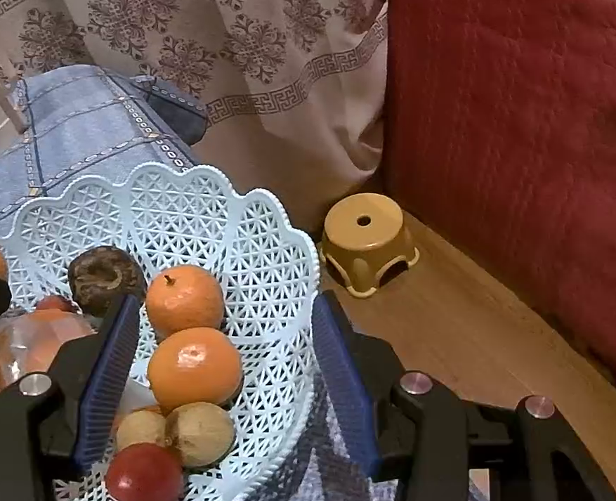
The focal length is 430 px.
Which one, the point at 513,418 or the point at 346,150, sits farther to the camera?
the point at 346,150

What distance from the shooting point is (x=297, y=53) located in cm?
80.1

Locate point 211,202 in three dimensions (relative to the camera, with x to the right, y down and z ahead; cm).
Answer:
(-5.2, -2.6, 22.7)

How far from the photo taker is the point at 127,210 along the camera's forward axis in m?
0.240

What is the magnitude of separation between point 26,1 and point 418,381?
0.768m

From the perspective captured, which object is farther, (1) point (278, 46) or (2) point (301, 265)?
(1) point (278, 46)

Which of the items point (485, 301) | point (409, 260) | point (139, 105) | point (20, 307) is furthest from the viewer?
point (409, 260)

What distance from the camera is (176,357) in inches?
6.80

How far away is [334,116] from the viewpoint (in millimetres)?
954

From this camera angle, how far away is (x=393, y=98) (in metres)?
1.027

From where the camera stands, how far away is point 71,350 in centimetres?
8.8

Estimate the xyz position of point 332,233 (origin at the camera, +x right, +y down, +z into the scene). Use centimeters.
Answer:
(6.0, -4.0, 105.4)

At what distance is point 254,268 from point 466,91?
80.2 cm

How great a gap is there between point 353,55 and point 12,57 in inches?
27.50

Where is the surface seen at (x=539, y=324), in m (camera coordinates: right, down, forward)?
(0.557, 0.189, 0.914)

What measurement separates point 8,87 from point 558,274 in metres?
1.029

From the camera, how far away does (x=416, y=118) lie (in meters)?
0.999

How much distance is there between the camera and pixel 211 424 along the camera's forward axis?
0.500ft

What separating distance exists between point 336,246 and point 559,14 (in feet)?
2.331

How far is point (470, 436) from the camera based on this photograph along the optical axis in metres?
0.078

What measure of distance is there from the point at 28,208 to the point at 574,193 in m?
0.848

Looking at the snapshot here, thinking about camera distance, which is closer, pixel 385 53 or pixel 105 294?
pixel 105 294

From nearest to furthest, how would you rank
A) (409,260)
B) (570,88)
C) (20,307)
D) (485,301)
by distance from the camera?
(20,307) < (570,88) < (485,301) < (409,260)
